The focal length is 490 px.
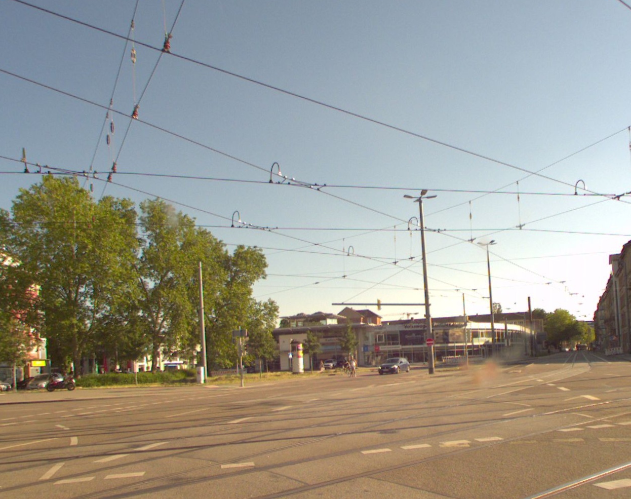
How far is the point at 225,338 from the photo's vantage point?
57.9 metres

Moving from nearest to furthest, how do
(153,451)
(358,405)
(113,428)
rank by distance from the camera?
(153,451) → (113,428) → (358,405)

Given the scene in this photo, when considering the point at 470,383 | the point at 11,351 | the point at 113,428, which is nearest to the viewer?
the point at 113,428

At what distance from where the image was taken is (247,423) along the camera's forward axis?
12.3 meters

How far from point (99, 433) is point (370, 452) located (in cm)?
810

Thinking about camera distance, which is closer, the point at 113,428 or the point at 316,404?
the point at 113,428

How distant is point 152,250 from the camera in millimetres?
52551

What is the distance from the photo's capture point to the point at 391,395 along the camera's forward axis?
1870 cm

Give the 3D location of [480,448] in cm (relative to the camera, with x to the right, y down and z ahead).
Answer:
(260, 304, 707)

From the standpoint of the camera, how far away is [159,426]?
13087mm

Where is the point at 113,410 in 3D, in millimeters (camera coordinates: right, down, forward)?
(-7930, 6320, 19570)

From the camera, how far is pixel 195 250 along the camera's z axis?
60.8 meters

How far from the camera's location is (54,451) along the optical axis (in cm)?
972

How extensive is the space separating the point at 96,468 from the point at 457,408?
9.05 meters

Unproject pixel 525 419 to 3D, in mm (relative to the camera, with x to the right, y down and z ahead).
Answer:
(4589, 3584, 9802)

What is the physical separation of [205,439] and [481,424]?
580 centimetres

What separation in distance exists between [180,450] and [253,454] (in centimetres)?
186

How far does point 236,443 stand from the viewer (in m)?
9.27

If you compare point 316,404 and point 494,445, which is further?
point 316,404

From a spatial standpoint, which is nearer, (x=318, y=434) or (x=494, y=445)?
(x=494, y=445)

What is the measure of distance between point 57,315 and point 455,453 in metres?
47.6

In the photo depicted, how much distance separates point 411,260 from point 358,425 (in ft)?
34.7

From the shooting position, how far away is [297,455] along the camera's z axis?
7584 mm
